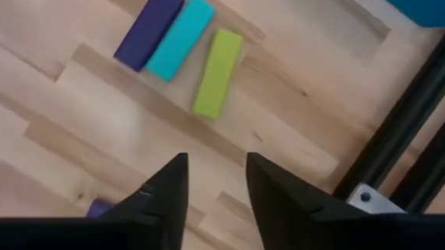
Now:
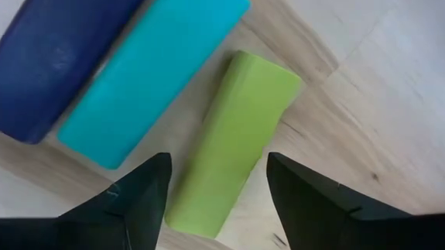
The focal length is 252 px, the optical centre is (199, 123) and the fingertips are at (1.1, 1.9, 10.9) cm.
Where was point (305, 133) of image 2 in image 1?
[258, 70]
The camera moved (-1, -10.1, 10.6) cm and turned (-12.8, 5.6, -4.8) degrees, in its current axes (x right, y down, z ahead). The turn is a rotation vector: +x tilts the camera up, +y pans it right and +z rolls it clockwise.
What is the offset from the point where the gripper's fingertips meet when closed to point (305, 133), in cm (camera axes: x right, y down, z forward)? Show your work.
Match in image 1: (258, 70)
Lens distortion: small
Corrected for the turn = (258, 70) rotated by (12.8, -5.6, 4.8) degrees = (243, 14)
Shift in y = 14 - 133 = -119 px
Pixels from centre = 14 - 123 = -109 px
Depth = (focal length * move down - pixels from centre * move ahead) / shift = (252 * (-10.1) - (-109) * 10.6) / (-119) = (-2545.2 - (-1155.4)) / (-119) = -1389.8 / (-119) = 11.7 cm
Right of the camera = (x - centre x) * depth / focal length = (305 - 199) * 11.7 / 252 = 4.9 cm
Down from the camera = (y - centre y) * depth / focal length = (133 - 123) * 11.7 / 252 = 0.5 cm
From the fingertips = (right, down, depth) - fingertips = (4.9, 0.5, 11.7) - (1.1, 1.9, 10.9) = (3.8, -1.4, 0.8) cm
Between the fingers? maybe
